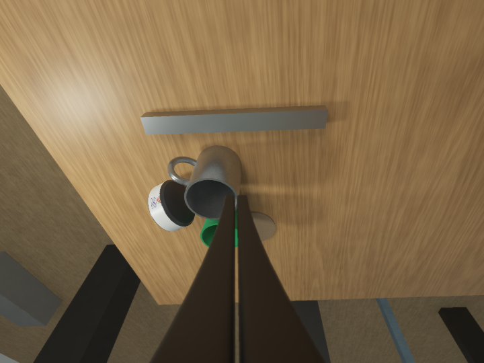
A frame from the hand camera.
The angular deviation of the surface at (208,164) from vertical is 0 deg.
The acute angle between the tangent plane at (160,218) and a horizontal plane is 15 deg.
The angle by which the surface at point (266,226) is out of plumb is 90 deg.
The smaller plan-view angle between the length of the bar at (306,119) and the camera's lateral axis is 3 deg.
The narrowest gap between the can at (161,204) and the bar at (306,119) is 81 millimeters.
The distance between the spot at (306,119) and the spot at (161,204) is 249 millimeters.
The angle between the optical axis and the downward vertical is 37 deg.
